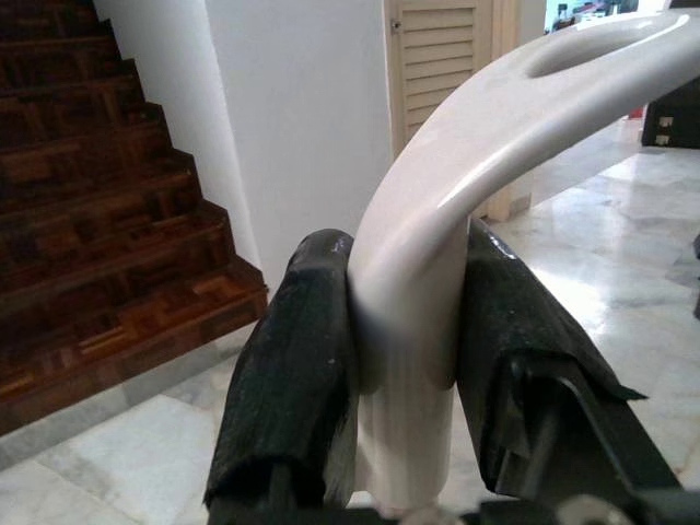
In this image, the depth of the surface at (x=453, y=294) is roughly 6.7 centimeters.
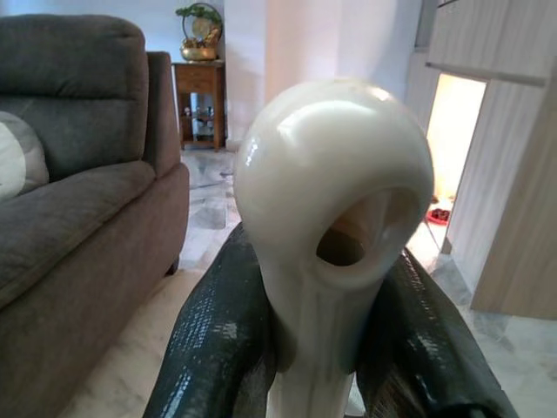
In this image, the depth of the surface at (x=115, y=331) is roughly 93.3 centimeters.
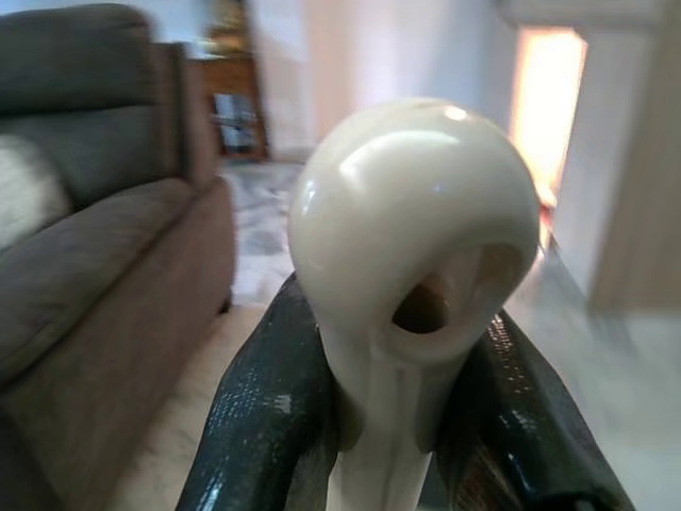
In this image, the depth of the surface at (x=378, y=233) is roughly 6.6 centimeters.
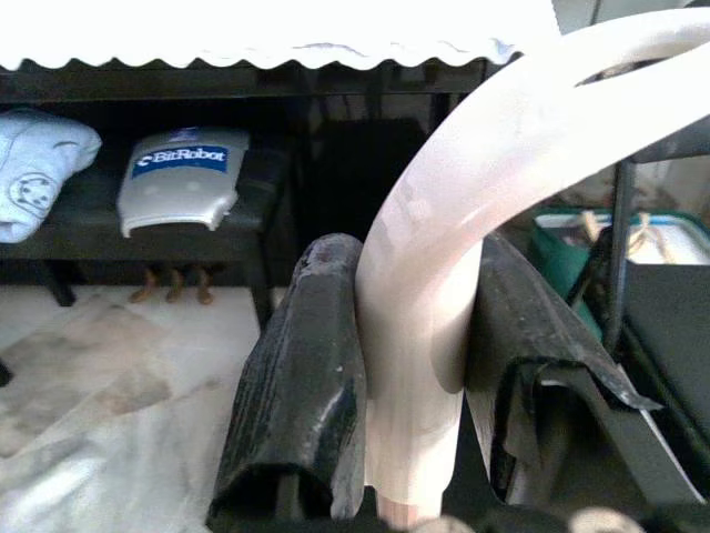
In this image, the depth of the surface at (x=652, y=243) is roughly 94.2 centimeters.
